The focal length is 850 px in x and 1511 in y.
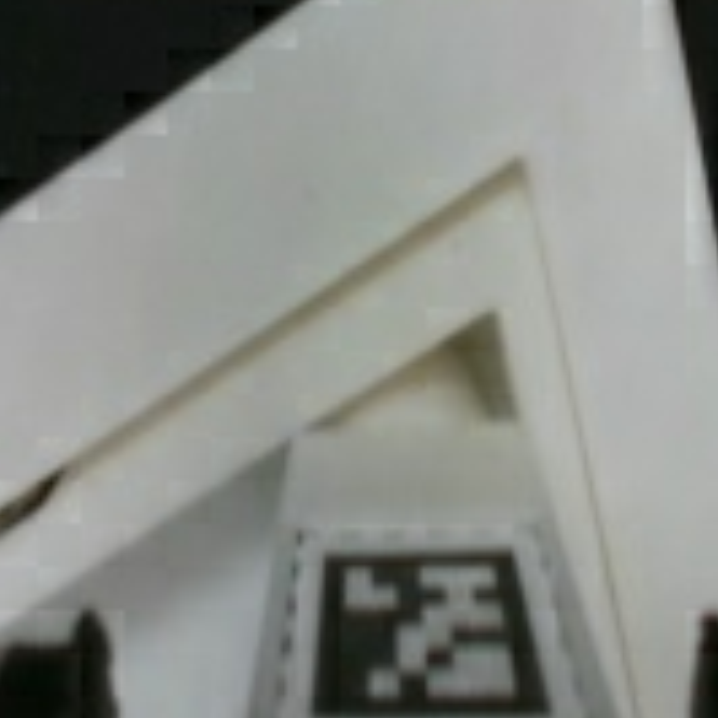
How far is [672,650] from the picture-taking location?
0.377 feet

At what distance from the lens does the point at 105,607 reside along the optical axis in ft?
0.481

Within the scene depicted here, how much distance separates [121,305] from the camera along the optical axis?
0.112m

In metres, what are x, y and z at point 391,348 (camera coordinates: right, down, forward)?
(0.004, -0.001, 0.112)

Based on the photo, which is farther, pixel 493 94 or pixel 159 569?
pixel 159 569

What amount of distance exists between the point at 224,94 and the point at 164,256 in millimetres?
15

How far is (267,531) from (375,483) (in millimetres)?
49

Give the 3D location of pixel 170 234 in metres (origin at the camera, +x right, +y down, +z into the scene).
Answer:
(-0.025, -0.009, 0.111)

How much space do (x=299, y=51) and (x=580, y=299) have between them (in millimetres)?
40

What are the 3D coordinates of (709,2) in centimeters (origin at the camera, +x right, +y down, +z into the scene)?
(5.4, -3.1, 13.0)

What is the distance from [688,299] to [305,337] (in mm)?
49

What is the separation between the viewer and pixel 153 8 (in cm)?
13.3

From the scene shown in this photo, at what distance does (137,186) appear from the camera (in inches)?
4.33

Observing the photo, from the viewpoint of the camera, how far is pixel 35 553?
118 mm

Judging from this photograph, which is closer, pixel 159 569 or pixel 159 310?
pixel 159 310

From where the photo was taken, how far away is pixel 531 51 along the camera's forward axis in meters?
0.106

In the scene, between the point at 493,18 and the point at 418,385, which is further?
the point at 418,385

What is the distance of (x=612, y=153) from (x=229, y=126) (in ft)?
0.160

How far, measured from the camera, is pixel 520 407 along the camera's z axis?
11.3 cm

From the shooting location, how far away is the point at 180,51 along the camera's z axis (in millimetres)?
134

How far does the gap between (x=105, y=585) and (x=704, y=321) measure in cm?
9.7
